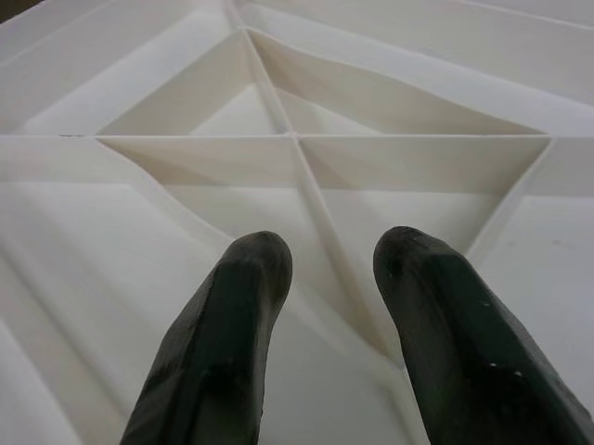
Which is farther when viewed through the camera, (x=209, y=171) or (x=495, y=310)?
(x=209, y=171)

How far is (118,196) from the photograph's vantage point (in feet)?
0.561

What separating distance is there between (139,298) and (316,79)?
12.5cm

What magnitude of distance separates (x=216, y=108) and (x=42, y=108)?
95 millimetres

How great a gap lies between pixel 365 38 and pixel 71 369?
204mm

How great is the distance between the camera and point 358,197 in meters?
0.153

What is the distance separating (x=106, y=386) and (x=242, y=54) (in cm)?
17.1

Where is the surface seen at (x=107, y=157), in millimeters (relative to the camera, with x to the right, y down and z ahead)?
(-83, -27, 165)

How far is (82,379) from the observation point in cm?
12.2

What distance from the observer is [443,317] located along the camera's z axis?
65mm

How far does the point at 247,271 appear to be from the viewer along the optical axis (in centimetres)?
7.3

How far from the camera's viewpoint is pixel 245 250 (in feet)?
0.266

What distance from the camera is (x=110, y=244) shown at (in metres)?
0.157

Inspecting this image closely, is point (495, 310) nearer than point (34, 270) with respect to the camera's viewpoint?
Yes

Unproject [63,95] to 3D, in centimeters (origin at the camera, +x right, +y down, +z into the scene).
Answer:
(-13.1, -6.9, 21.1)

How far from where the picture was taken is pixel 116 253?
0.507 ft

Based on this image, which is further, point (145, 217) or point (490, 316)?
point (145, 217)
